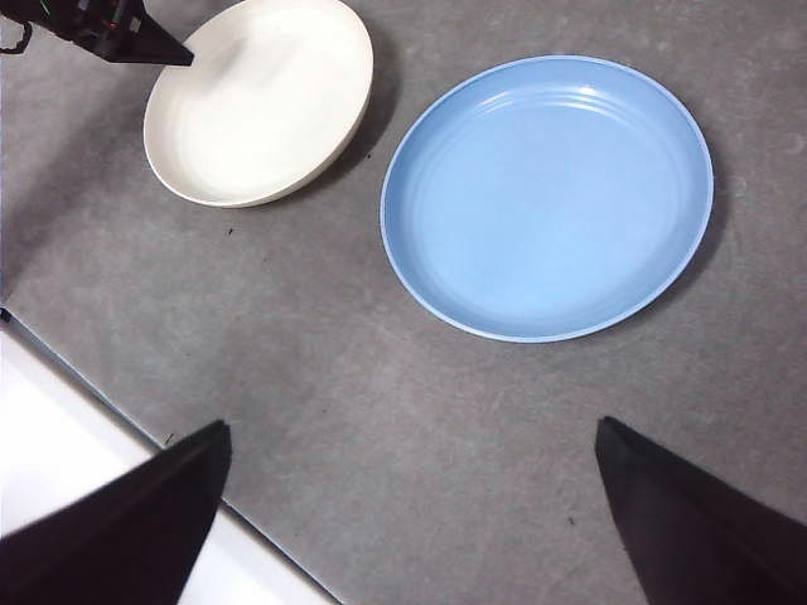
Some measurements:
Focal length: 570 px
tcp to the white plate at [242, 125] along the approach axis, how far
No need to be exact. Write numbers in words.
thirty-eight centimetres
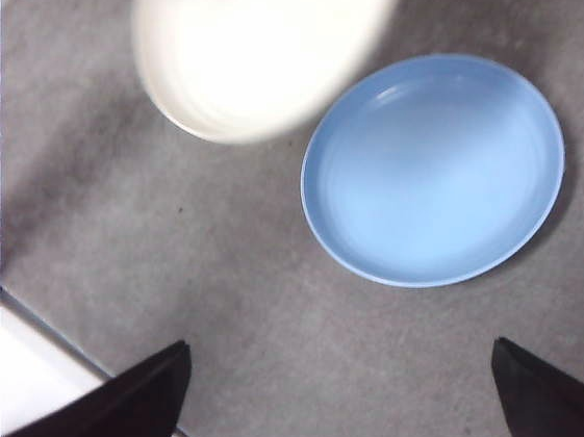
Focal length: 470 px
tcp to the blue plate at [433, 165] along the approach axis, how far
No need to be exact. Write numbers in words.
twenty-seven centimetres
